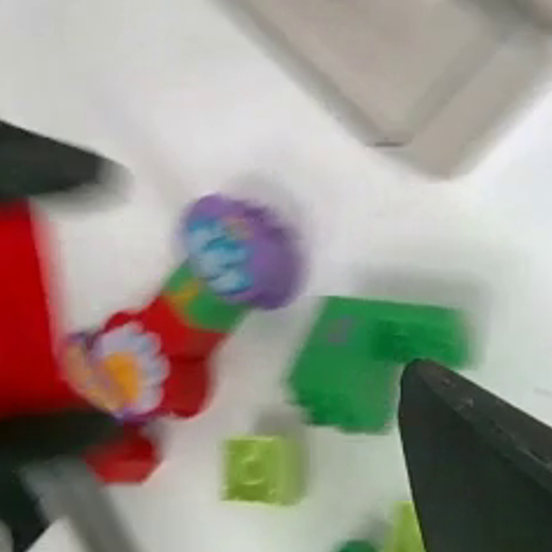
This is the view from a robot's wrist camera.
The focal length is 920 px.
Q: How wide is the small green brick at (262,466), for grasping purposes?
A: 3.7 centimetres.
Q: Please report the distance between the lens and the small green brick at (262,466).
A: 42.5 centimetres.
